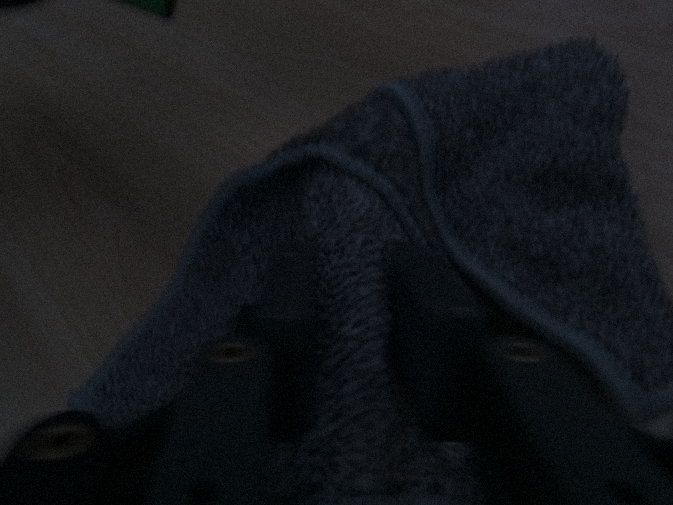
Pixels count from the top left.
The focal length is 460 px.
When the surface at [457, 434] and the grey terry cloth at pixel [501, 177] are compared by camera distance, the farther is the grey terry cloth at pixel [501, 177].
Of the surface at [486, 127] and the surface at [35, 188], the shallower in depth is the surface at [486, 127].
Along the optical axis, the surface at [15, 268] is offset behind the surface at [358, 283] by 9.7 cm.
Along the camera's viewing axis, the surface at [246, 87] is 22.6 cm out.
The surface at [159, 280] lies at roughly 17.2 cm from the camera.
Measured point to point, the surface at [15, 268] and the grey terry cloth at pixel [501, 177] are 19.6 cm apart.
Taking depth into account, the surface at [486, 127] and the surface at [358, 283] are 6.4 cm apart.
